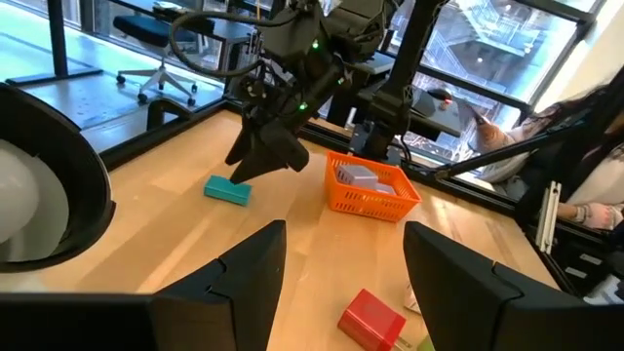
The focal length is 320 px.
As for the surface at <504, 32> and the surface at <62, 23>, the farther away is the surface at <504, 32>.
As for the surface at <64, 202> and the surface at <169, 263>, the farther away is the surface at <169, 263>.
As for the surface at <270, 128> and the surface at <71, 101>, the farther away is the surface at <71, 101>.
The estimated depth of the surface at <478, 261> from the camera is 7.3 centimeters.
